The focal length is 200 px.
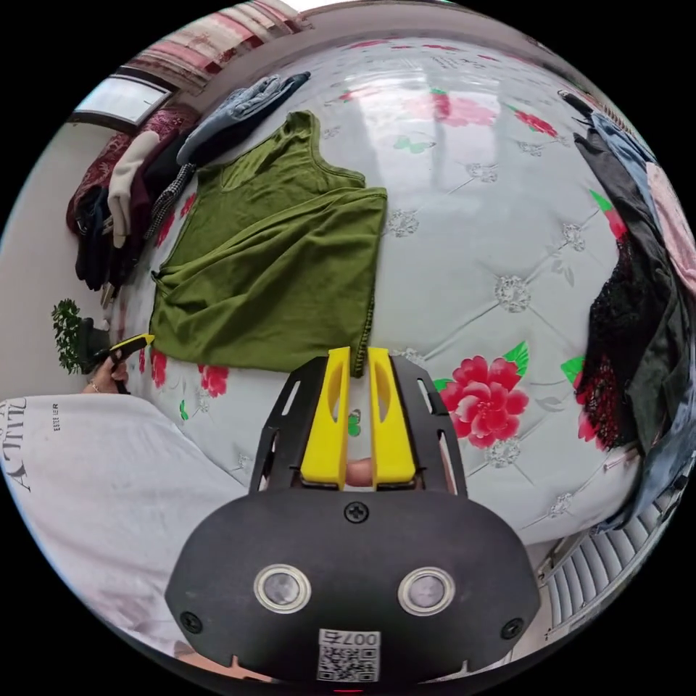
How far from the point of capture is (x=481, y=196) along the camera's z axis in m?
0.133

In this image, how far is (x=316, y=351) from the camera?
0.189 metres

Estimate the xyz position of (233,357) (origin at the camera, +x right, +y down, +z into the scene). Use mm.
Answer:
(-138, 1, 223)

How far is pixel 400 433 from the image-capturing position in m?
0.071

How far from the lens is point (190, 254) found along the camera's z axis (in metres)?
0.276

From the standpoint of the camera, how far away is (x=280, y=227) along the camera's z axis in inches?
7.74

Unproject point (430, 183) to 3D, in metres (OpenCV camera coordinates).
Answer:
(0.082, -0.171, 0.149)

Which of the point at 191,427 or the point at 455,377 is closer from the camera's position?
the point at 455,377

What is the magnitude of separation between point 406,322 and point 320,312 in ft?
0.256

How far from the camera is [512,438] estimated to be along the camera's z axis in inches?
5.11

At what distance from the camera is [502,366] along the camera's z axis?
0.136 m

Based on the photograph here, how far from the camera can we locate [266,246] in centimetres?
19.9

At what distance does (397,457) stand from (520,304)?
16.1cm

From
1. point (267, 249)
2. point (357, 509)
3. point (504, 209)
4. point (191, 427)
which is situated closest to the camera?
point (357, 509)

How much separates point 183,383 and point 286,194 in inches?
13.14

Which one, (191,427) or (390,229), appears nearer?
(390,229)

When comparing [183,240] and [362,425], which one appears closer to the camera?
[362,425]

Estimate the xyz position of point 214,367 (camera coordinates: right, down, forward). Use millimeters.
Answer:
(-181, 15, 244)

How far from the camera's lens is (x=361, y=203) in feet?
0.542

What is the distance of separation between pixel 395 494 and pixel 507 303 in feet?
0.542

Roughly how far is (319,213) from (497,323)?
0.199m

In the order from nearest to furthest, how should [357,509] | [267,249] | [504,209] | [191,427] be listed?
[357,509] < [504,209] < [267,249] < [191,427]

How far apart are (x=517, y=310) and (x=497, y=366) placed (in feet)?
0.162
